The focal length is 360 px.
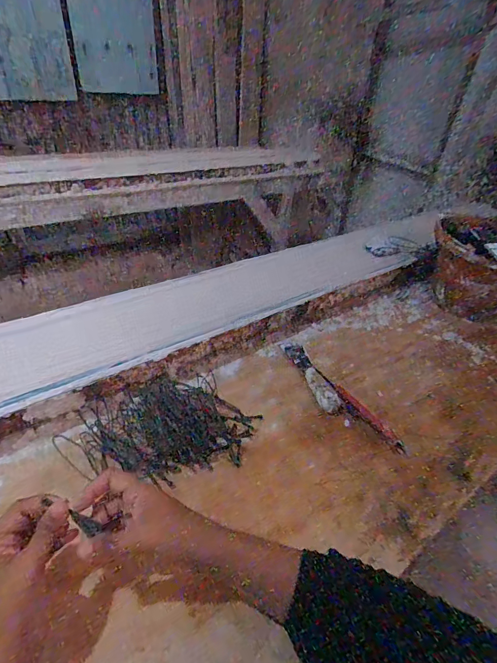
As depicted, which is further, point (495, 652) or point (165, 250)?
point (165, 250)

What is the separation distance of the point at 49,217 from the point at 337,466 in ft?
4.099

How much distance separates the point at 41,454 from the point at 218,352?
0.300 meters

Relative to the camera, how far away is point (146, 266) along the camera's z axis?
4.606 ft

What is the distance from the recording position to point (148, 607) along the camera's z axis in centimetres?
34.6

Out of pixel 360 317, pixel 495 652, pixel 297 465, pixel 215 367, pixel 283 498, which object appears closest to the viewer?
pixel 495 652

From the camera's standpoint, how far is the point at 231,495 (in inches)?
17.52

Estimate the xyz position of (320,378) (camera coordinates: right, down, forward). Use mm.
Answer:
(119, 77, 602)

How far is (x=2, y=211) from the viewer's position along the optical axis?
116.8 cm

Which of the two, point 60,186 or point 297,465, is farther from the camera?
point 60,186

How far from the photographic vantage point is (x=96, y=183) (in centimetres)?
130.8

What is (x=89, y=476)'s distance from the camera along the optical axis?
446 millimetres

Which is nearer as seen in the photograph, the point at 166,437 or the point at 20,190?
the point at 166,437

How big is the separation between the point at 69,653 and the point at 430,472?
0.434 meters

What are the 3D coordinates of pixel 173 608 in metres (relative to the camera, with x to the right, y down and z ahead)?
(-0.072, 0.265, 0.347)

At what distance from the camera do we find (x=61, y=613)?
13.06 inches

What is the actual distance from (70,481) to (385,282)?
75.8 cm

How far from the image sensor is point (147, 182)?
4.722ft

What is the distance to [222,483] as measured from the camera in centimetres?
45.6

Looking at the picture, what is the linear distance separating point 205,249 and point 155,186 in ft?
1.208

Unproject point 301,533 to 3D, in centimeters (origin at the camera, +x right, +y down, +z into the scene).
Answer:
(6.0, 23.1, 41.6)

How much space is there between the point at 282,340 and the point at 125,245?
2.990 ft

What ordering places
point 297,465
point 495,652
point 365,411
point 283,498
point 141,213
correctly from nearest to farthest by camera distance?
point 495,652 → point 283,498 → point 297,465 → point 365,411 → point 141,213
